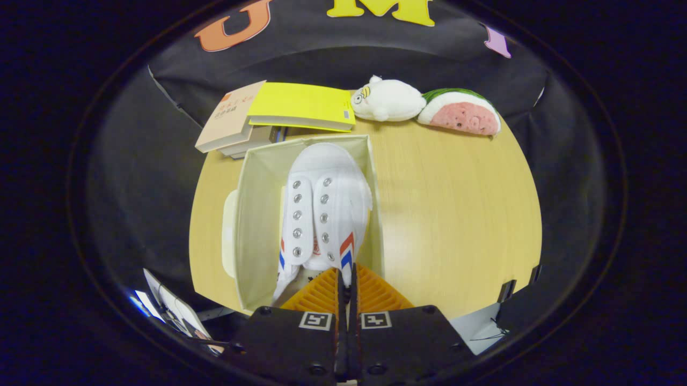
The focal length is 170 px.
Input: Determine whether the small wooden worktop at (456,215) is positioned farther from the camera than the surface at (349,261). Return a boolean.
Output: True
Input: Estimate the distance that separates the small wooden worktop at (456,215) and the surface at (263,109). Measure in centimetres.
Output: Approximately 52 centimetres
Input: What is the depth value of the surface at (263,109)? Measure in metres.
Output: Approximately 0.31 metres
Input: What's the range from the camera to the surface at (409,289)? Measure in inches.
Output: Approximately 11 inches
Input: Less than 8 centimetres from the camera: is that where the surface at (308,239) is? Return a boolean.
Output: False
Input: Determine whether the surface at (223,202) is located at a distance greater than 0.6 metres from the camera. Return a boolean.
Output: False
